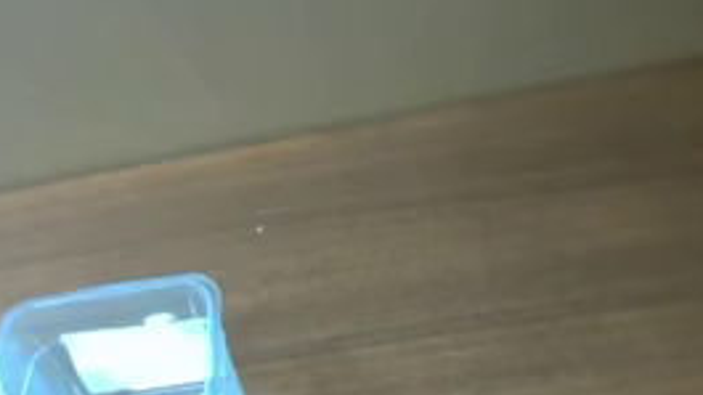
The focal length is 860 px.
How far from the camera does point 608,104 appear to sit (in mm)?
712

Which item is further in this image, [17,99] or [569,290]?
[17,99]

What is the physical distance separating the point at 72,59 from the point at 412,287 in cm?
30.9

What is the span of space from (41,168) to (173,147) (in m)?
0.112

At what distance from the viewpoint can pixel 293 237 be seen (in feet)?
2.160

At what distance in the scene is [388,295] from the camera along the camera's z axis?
0.602 metres

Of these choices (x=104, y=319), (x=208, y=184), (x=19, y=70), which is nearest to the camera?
(x=104, y=319)

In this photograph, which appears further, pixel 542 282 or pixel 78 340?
pixel 542 282

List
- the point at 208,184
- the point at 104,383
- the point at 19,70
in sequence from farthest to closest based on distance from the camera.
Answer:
the point at 208,184, the point at 19,70, the point at 104,383

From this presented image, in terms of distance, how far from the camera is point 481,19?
2.251 feet

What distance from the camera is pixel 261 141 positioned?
0.746 metres

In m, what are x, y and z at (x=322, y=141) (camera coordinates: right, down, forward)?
(-0.023, -0.046, 0.735)

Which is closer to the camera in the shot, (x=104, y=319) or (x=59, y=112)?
(x=104, y=319)

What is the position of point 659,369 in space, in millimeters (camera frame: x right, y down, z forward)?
(194, 108, 523)

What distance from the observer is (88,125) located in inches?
28.20

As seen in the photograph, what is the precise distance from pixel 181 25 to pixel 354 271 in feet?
0.739

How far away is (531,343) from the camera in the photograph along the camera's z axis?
0.553m

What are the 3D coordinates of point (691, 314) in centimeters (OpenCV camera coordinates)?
(22.4, 7.7, 54.9)

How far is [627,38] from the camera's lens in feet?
2.347

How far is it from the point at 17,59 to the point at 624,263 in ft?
1.539

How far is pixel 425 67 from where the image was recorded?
0.714 meters

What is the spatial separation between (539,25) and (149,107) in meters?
0.321

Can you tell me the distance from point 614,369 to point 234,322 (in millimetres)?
260
